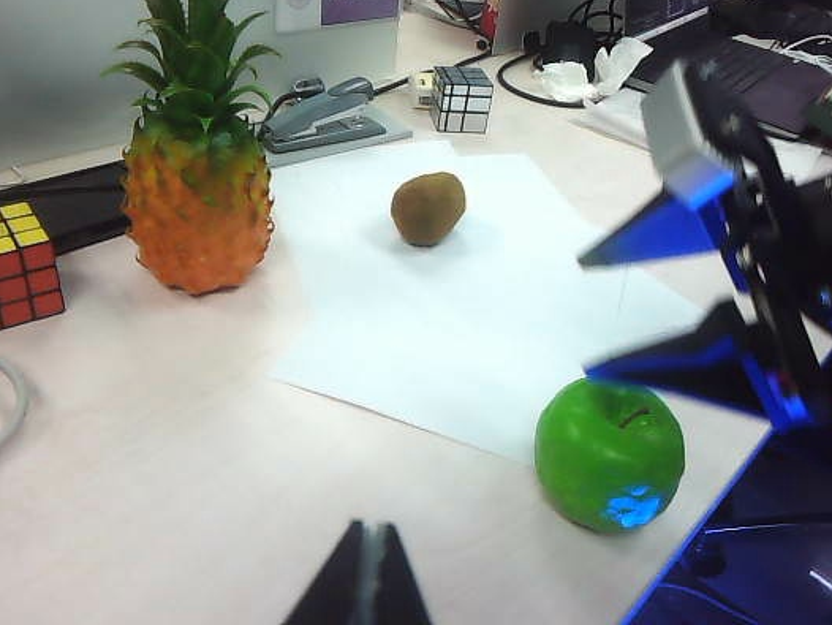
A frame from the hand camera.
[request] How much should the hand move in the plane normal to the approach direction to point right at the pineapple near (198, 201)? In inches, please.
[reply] left 6.1 inches and down 4.9 inches
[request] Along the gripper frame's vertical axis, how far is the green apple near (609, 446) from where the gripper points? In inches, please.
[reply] down 7.3 inches
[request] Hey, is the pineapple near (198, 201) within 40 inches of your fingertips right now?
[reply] yep
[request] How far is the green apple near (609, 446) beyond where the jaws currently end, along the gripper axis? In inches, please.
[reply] roughly 8.1 inches
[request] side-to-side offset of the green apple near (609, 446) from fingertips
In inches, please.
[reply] right 3.6 inches
